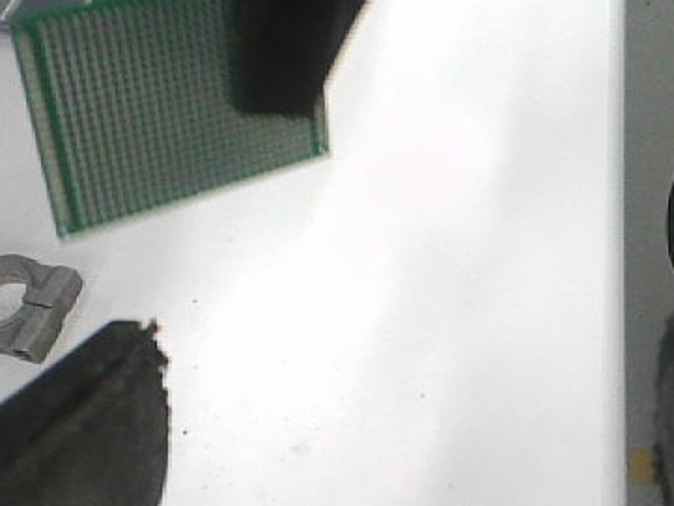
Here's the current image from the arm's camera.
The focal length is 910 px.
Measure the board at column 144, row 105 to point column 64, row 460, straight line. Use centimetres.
16.0 centimetres
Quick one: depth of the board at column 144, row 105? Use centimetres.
23.7 centimetres
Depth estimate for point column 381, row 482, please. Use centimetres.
32.2 centimetres
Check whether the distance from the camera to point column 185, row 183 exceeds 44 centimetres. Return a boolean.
false
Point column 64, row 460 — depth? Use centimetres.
9.0 centimetres
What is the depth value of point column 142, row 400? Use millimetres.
108 millimetres
